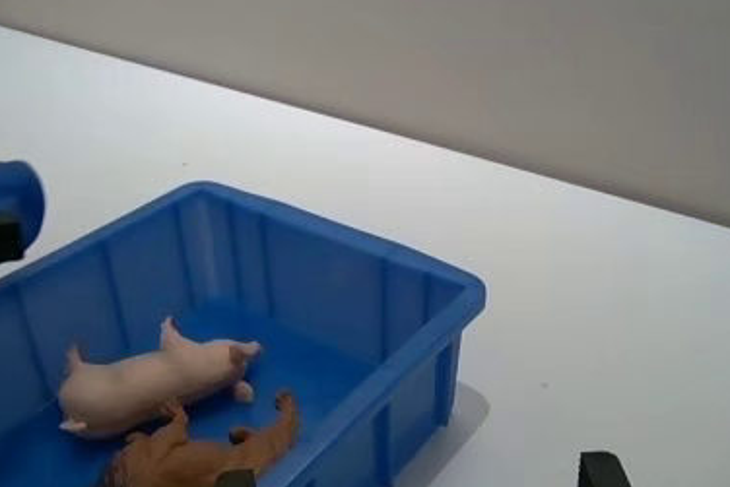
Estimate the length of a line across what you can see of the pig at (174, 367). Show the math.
Real span ≈ 9.1 cm
Edges: (59, 397), (258, 346)
Apparent span = sqrt((258 - 59)^2 + (397 - 346)^2) = 205 px
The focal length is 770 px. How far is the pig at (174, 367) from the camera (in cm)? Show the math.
Depth = focal length * real span / apparent span = 770 * 9.1 / 205 = 34.2 cm
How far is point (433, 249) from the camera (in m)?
0.494
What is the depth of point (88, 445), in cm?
34.1
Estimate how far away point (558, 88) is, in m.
0.555
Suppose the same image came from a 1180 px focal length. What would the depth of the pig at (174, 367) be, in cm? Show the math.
Depth = focal length * real span / apparent span = 1180 * 9.1 / 205 = 52.4 cm
